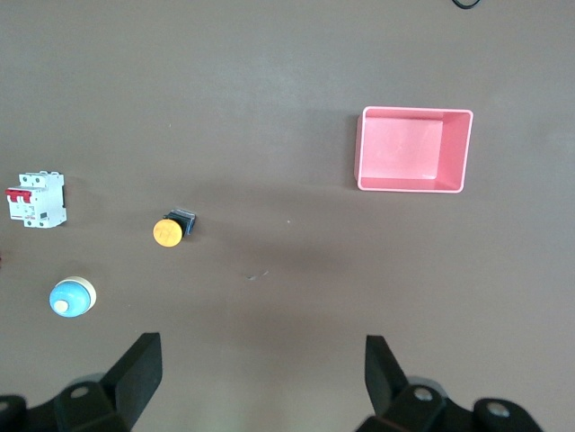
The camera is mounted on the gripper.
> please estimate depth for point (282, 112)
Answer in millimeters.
About 509 millimeters.
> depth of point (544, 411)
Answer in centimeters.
About 63.0 centimeters.
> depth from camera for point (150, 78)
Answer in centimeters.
About 49.6 centimeters.
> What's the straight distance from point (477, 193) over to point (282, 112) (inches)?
About 12.9 inches.
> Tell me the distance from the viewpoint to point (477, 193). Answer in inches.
About 21.3 inches.
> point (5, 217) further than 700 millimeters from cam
No.
